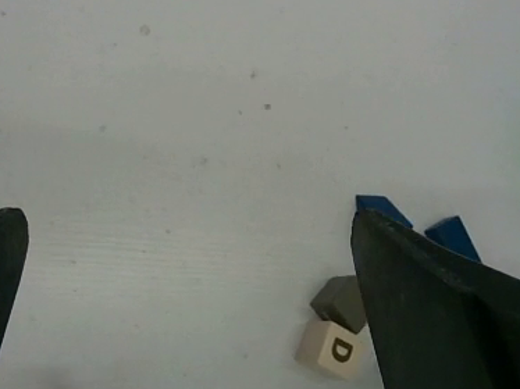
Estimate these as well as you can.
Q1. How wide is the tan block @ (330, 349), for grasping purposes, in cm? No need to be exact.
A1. Somewhere near 4 centimetres.

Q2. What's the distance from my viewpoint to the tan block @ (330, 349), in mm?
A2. Approximately 359 millimetres.

